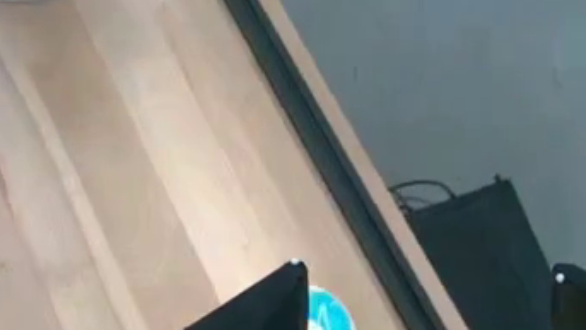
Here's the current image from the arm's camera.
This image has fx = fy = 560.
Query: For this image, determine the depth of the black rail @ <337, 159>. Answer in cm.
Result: 39.7
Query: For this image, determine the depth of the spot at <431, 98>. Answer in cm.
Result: 137.7
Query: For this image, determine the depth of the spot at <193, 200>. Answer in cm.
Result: 39.3
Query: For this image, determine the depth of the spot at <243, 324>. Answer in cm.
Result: 7.8
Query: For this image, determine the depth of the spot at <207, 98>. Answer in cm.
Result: 41.9
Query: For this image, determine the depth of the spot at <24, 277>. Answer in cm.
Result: 37.6
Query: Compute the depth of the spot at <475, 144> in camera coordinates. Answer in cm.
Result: 133.4
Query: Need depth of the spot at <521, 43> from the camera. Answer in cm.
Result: 142.8
